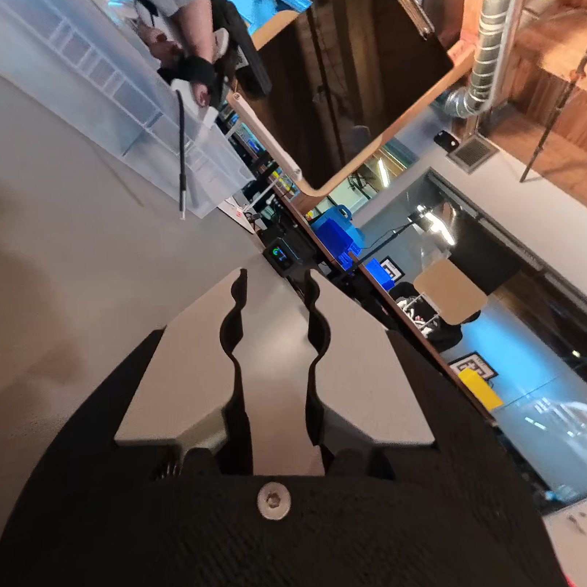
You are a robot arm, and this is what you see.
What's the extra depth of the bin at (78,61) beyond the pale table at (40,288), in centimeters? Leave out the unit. 12
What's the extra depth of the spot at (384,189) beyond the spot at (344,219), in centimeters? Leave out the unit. 188
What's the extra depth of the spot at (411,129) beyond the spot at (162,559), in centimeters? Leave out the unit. 422
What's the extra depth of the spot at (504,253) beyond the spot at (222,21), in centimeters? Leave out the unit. 113
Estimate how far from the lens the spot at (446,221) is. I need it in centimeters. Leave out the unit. 404
